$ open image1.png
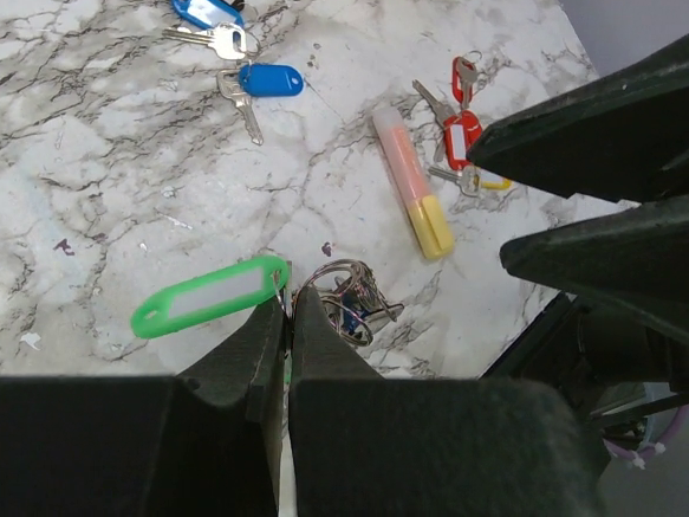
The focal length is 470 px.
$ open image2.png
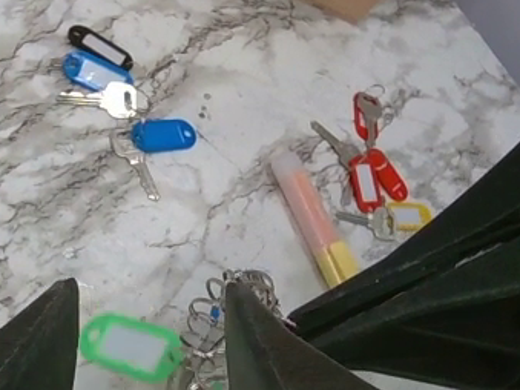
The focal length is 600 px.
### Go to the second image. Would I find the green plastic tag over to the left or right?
left

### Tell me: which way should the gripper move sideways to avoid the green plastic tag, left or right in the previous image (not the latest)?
right

